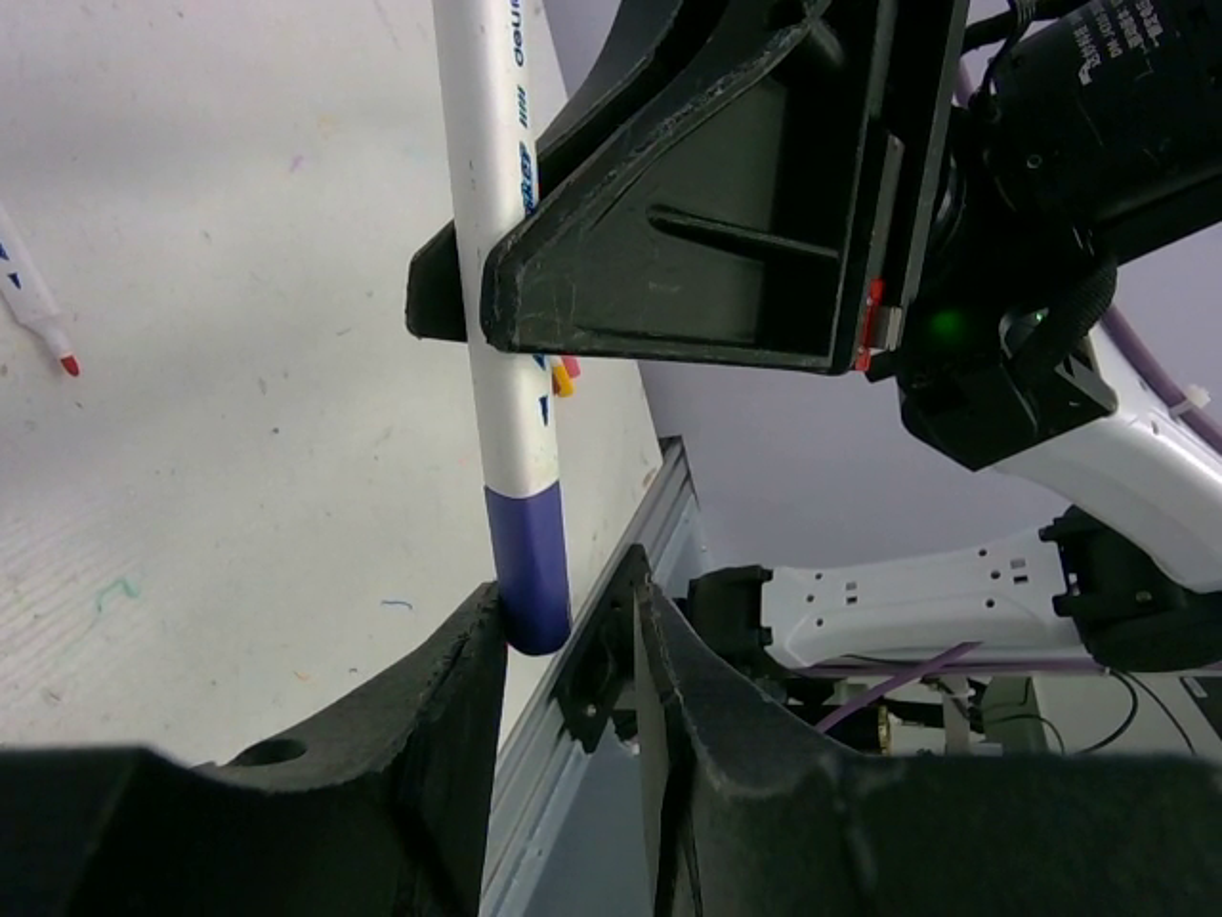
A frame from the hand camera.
Q1. Which is nearer to us in this shot, the red-tipped pen or the blue cap? Format: JSON
A1. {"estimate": "blue cap"}

Q2. Looking at the picture, what's the actual width of the blue cap? [centimeters] Format: JSON
A2. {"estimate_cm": 1.2}

